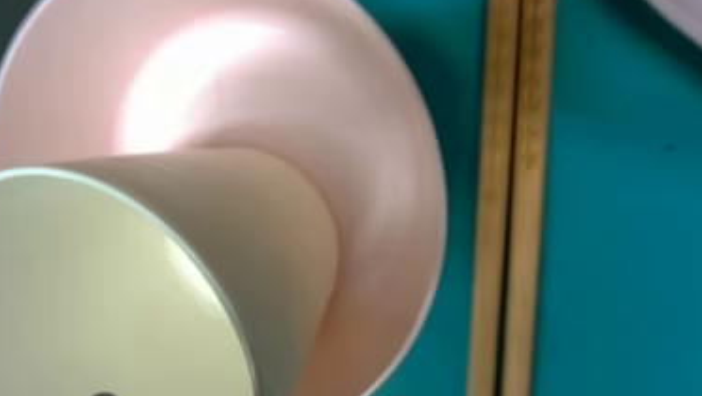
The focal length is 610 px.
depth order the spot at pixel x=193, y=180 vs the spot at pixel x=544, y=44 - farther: the spot at pixel x=544, y=44
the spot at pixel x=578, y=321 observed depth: 17.1 cm
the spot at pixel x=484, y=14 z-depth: 16.1 cm
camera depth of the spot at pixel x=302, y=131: 17.1 cm
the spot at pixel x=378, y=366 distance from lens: 13.7 cm
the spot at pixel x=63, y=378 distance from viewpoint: 13.5 cm
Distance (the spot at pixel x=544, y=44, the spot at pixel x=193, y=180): 9.1 cm
